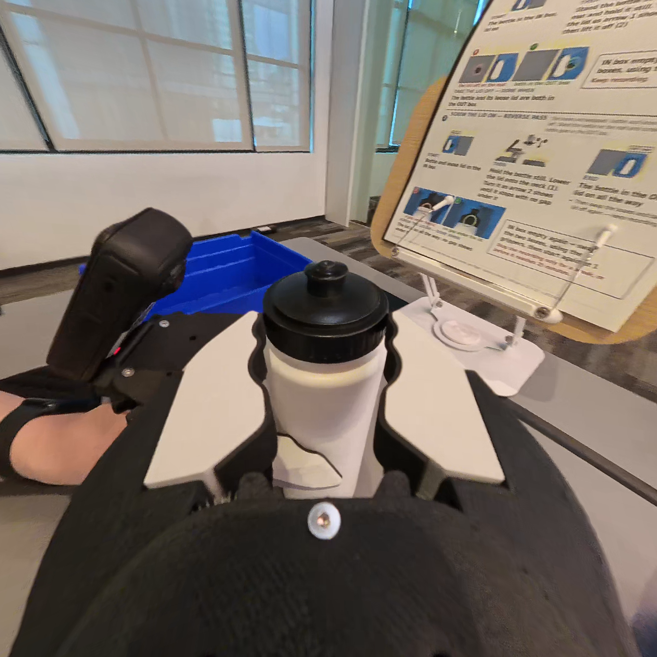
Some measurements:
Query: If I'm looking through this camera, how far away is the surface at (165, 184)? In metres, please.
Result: Close to 2.374 metres.
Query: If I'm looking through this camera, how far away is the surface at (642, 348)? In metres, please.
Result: Close to 1.681 metres.
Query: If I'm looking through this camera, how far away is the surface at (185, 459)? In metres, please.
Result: Close to 0.064 metres.
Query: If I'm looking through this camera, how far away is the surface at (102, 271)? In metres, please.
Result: Close to 0.109 metres.
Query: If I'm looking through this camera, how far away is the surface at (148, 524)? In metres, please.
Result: Close to 0.053 metres.
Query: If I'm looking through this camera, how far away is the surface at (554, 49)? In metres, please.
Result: Close to 0.280 metres.
